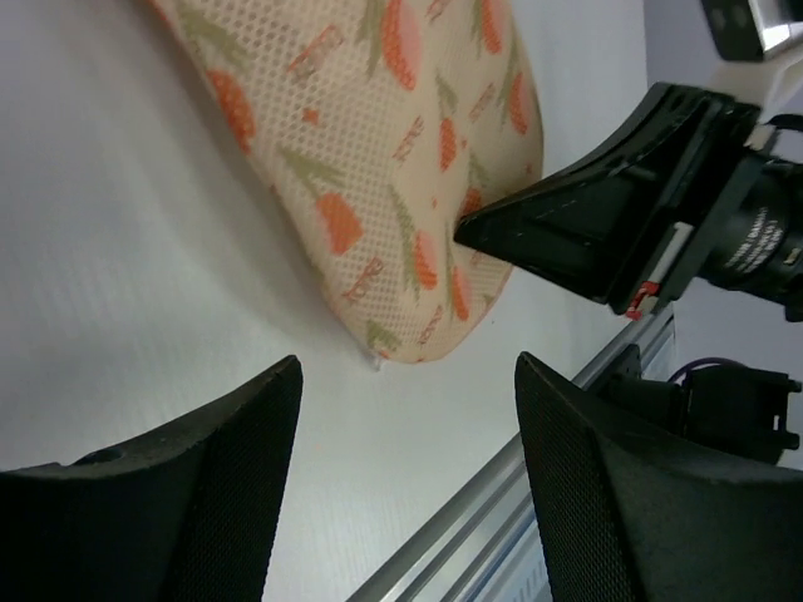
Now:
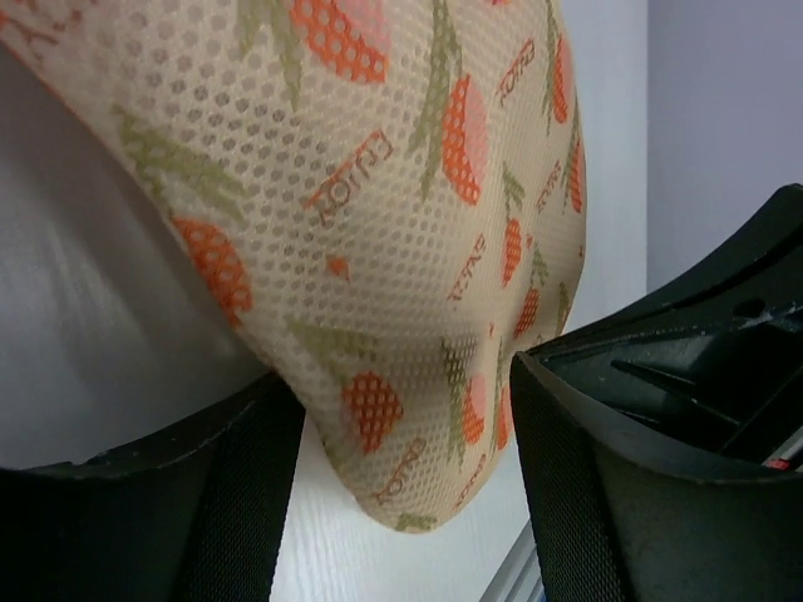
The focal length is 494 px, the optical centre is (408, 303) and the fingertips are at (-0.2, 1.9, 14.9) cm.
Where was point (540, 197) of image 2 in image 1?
[473, 109]
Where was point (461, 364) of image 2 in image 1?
[408, 212]
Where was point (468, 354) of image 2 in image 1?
[414, 209]
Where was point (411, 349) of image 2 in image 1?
[365, 186]
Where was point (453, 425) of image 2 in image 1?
[406, 261]
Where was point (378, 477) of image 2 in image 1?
[346, 277]
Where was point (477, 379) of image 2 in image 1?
[425, 236]
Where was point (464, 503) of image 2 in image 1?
[429, 350]
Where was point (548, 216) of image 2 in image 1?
[483, 128]
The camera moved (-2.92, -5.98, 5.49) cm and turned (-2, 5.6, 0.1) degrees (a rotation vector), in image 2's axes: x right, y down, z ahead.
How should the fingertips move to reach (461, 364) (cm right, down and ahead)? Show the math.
Same point in image 1: (408, 212)
Lens distortion: small
Corrected for the turn = (408, 212) rotated by (2, -5.6, -0.1) degrees = (359, 194)
Shift in y = 194 - 364 = -170 px
Pixels from centre = 194 - 303 = -109 px
Depth = (focal length * move down - pixels from centre * move ahead) / shift = (494 * (-5.98) - (-109) * 5.49) / (-170) = (-2954.12 - (-598.41)) / (-170) = -2355.71 / (-170) = 13.9 cm
Right of the camera = (x - centre x) * depth / focal length = (461 - 408) * 13.9 / 494 = 1.5 cm
Down from the camera = (y - centre y) * depth / focal length = (364 - 303) * 13.9 / 494 = 1.7 cm
Offset = (right, down, depth) - fingertips = (1.5, 1.7, 13.9) - (-0.2, 1.9, 14.9) = (1.7, -0.2, -1.0) cm
Between the fingers? yes
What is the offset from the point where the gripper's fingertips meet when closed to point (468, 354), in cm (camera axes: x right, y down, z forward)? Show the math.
Same point in image 1: (414, 209)
Lens distortion: small
Corrected for the turn = (414, 209) rotated by (2, -5.6, -0.1) degrees = (365, 191)
Shift in y = 191 - 354 = -163 px
Pixels from centre = 191 - 303 = -112 px
Depth = (focal length * move down - pixels from centre * move ahead) / shift = (494 * (-5.98) - (-112) * 5.49) / (-163) = (-2954.12 - (-614.88)) / (-163) = -2339.24 / (-163) = 14.4 cm
Right of the camera = (x - centre x) * depth / focal length = (468 - 408) * 14.4 / 494 = 1.7 cm
Down from the camera = (y - centre y) * depth / focal length = (354 - 303) * 14.4 / 494 = 1.5 cm
Offset = (right, down, depth) - fingertips = (1.7, 1.5, 14.4) - (-0.2, 1.9, 14.9) = (1.9, -0.4, -0.5) cm
Between the fingers? yes
